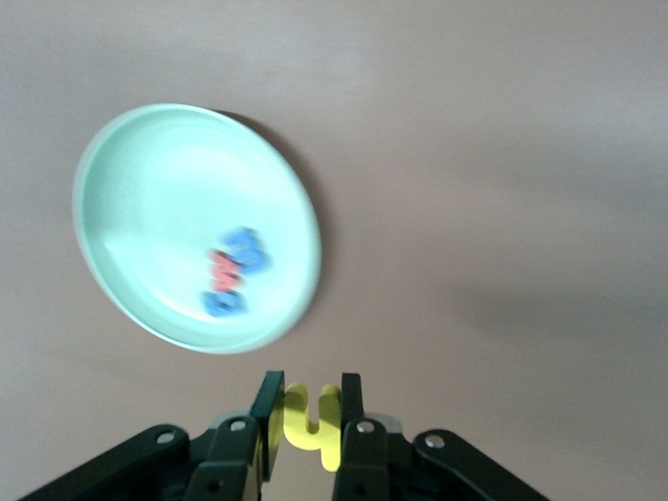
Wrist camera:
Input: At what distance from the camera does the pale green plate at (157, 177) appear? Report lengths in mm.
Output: About 322 mm.
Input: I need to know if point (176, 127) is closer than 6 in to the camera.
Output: no
